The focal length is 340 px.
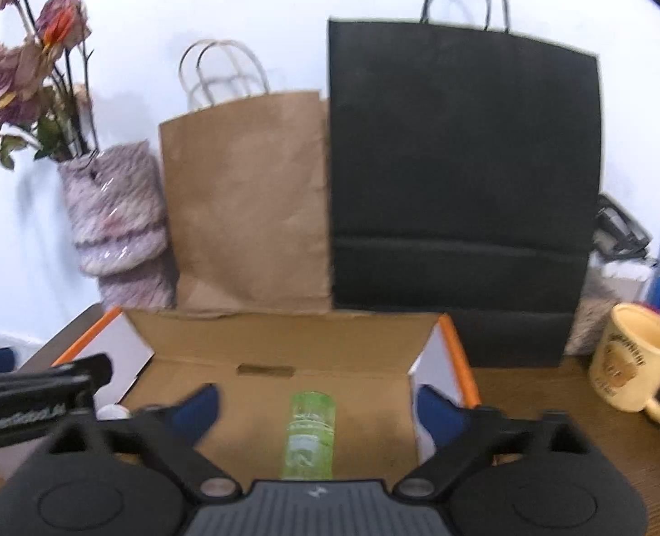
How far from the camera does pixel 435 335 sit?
269mm

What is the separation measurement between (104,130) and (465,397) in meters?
0.545

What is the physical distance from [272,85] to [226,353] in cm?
30.2

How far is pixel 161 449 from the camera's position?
6.0cm

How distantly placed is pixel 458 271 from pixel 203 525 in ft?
0.930

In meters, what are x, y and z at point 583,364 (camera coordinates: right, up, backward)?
(0.292, -0.098, -0.293)

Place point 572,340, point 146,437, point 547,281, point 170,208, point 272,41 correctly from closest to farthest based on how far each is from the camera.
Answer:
point 146,437 → point 547,281 → point 572,340 → point 272,41 → point 170,208

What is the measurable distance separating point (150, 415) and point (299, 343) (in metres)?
0.226

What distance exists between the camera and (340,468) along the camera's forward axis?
0.212 metres

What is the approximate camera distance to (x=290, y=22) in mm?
314

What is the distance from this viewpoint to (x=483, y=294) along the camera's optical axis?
28.9 cm

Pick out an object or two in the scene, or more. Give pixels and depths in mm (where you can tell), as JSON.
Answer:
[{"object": "green bottle", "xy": [310, 435]}, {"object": "wooden counter", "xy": [522, 390], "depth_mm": 272}, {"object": "brown paper bag", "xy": [245, 199], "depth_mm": 338}, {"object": "cream mug", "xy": [635, 367]}, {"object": "black paper bag", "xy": [458, 172], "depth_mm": 258}]

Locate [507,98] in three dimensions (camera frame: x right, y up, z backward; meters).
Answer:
(0.146, 0.145, -0.227)

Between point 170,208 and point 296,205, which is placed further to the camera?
point 170,208

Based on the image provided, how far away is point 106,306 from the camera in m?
0.372

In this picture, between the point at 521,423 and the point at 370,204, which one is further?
the point at 370,204

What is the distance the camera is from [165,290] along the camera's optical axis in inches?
16.16

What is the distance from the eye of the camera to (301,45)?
1.068ft
